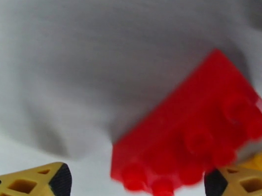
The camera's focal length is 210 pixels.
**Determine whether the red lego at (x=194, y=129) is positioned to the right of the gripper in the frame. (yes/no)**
yes

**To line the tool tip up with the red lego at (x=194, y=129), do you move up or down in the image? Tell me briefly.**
It has to go up to point at the red lego at (x=194, y=129).

